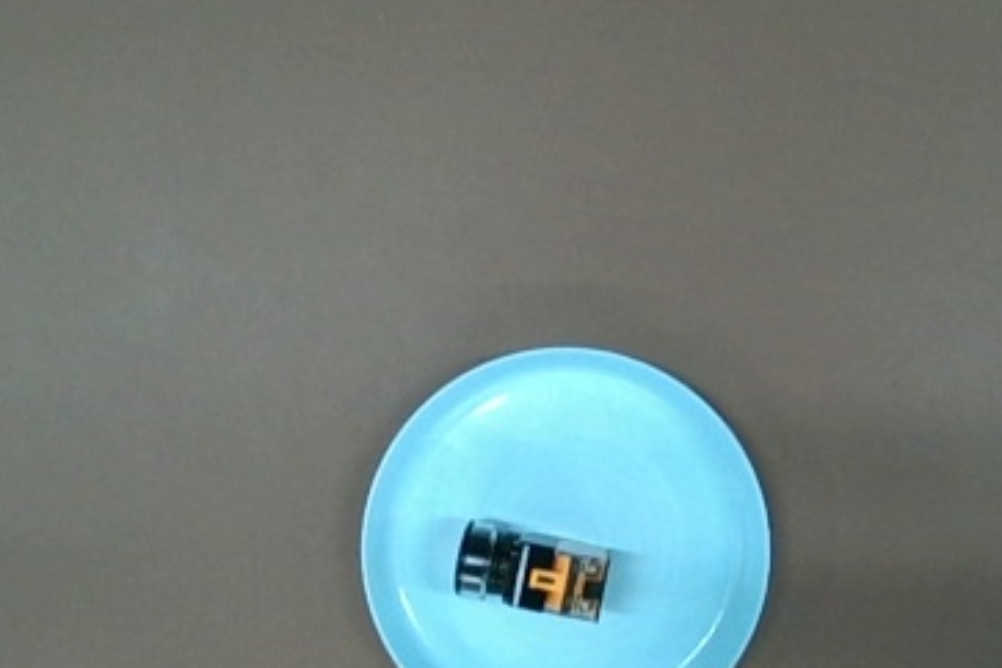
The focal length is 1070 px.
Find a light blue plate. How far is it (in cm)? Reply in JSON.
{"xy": [561, 440], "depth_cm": 50.0}
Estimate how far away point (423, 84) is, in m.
0.501
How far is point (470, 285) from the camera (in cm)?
50.3
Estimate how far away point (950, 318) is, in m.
0.500
